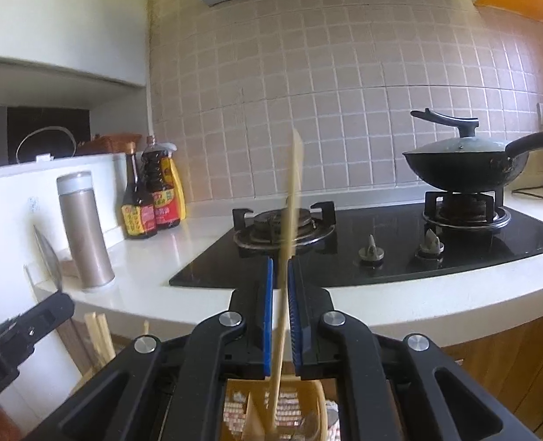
The white counter @ (x=435, y=294) appears at a camera distance of 27.5 cm.
distance from point (x=381, y=132) to the lidded wok @ (x=466, y=166) is roughly 40.0 cm
Measured from the camera, the farther of the lidded wok @ (x=466, y=166) and point (x=408, y=0) is point (x=408, y=0).
